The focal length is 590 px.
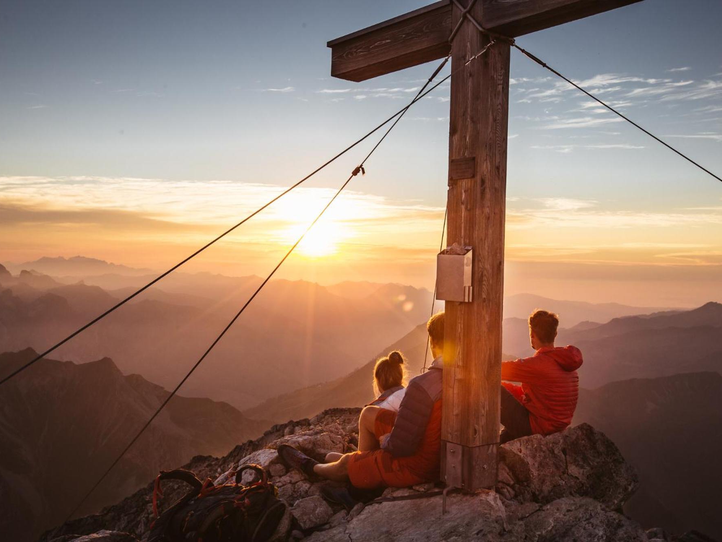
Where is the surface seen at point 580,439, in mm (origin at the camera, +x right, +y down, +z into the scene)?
(2387, 1834, 6384)

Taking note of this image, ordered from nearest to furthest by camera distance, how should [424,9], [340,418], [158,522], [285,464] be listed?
1. [158,522]
2. [424,9]
3. [285,464]
4. [340,418]

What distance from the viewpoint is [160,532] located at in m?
4.85

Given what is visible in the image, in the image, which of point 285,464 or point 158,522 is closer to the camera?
point 158,522

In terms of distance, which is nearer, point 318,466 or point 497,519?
point 497,519

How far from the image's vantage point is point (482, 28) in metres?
5.32

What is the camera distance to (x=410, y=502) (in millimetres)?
5433

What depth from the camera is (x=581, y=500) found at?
18.3 feet

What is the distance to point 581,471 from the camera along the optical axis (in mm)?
6114

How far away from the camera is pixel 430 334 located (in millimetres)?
5765

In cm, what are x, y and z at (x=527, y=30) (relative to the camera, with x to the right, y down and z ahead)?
(151, -218, 533)

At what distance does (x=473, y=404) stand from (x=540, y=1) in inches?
139

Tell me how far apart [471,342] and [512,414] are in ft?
4.83

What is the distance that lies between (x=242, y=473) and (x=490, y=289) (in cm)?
331

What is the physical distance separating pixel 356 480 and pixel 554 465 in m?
2.05

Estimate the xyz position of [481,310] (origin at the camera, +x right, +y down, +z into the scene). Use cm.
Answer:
(108, 36, 527)

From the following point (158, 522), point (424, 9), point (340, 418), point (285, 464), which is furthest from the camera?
point (340, 418)

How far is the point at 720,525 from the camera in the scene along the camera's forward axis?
7819cm

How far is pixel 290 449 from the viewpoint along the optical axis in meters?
7.02

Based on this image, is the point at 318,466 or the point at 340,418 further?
the point at 340,418

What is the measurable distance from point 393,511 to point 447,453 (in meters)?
0.74

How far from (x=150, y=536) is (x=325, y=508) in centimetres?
180

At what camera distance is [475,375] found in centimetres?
526
